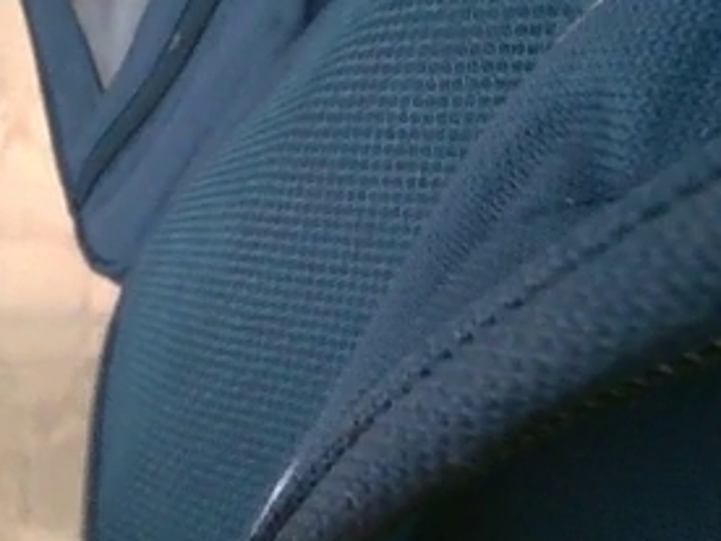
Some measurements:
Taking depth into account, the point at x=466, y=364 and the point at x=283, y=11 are 0.155 m apart.
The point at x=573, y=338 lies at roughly 0.063 m from the camera.
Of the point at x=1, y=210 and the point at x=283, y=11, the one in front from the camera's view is the point at x=283, y=11.
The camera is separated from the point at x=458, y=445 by 0.066 m.
